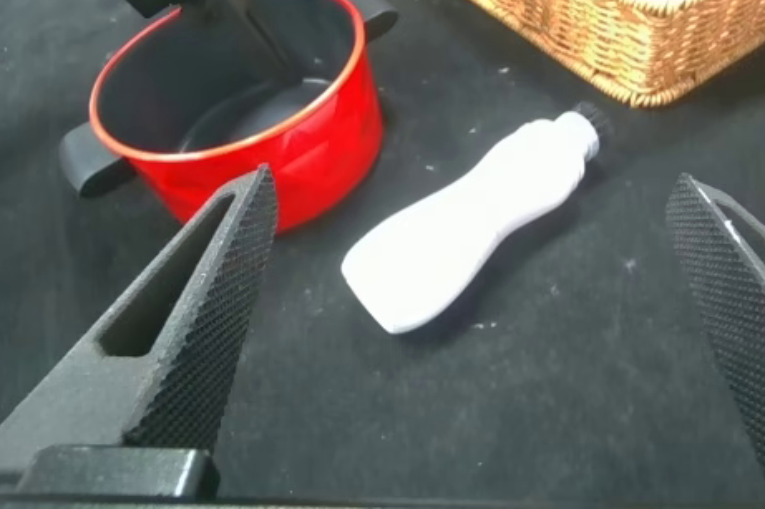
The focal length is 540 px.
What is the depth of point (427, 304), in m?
0.228
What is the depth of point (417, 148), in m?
0.316
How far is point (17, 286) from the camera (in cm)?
29.3
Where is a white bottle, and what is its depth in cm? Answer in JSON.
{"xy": [414, 261], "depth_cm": 23.4}
